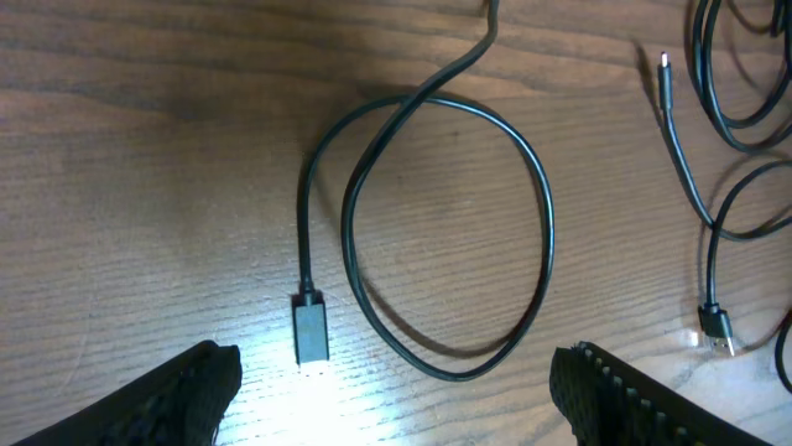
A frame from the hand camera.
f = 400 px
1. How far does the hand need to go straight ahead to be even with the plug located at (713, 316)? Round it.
14cm.
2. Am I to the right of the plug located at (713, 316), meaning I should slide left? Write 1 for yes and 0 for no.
0
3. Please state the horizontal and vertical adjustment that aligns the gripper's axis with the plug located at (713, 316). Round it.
21cm right; 10cm down.
